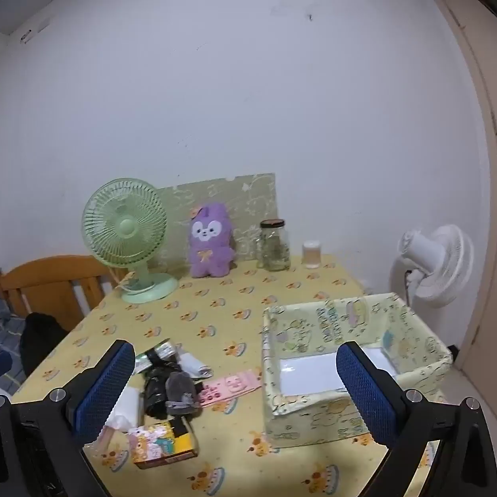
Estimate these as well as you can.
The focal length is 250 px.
> Does a 50 mm opening suffice to grasp the purple plush bunny across its width? True or false?
False.
> Measure the straight-line distance from the green desk fan at [125, 215] to the purple plush bunny at [211, 253]. Answer in millimetres. Use a full sentence.
The estimated distance from the purple plush bunny at [211, 253] to the green desk fan at [125, 215] is 281 mm.
> Before I go further, how long is the purple plush bunny (millimetres)? Use a full sentence.
Measured along its longest side, the purple plush bunny is about 230 mm.
> Find the distance between the green desk fan and the camera. Answer in millimetres. Use a full sentence.
The distance from the camera to the green desk fan is 513 mm.
> Which of these two is further from the camera: the box at [169, 441], the purple plush bunny? Use a full sentence.
Between the box at [169, 441] and the purple plush bunny, the object deeper in the scene is the purple plush bunny.
